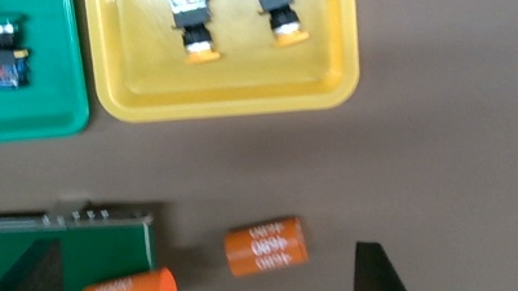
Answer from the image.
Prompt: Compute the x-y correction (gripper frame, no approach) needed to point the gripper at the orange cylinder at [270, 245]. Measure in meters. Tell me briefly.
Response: The gripper should go 0.039 m right and 0.160 m down.

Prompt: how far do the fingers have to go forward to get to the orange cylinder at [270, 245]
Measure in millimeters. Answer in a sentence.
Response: The forward distance from the fingertips along the approach axis to the orange cylinder at [270, 245] is 338 mm.

